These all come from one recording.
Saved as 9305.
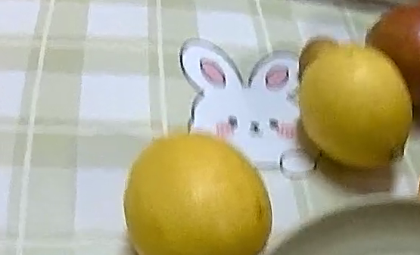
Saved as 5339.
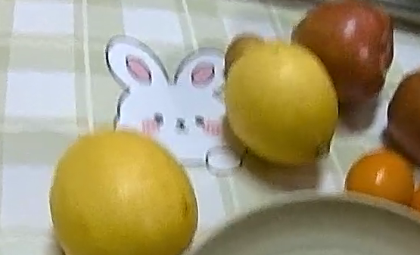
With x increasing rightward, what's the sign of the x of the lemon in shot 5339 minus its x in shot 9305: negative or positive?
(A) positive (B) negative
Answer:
(B)
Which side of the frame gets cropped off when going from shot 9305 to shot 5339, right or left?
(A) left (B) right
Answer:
(A)
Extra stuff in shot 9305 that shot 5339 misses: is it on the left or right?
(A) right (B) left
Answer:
(B)
